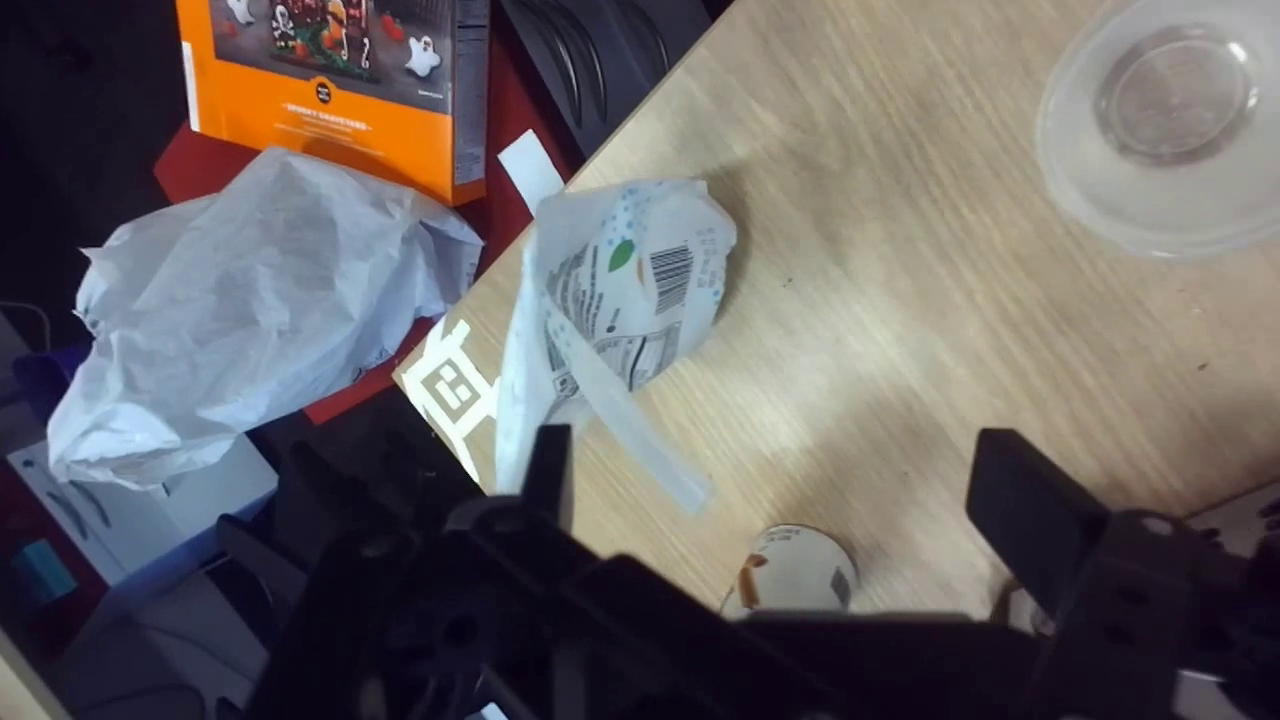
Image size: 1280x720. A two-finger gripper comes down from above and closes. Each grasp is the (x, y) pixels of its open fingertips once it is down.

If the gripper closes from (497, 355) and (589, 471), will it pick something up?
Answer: Yes

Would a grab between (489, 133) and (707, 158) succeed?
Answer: No

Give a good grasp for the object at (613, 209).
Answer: [[498, 299], [616, 447]]

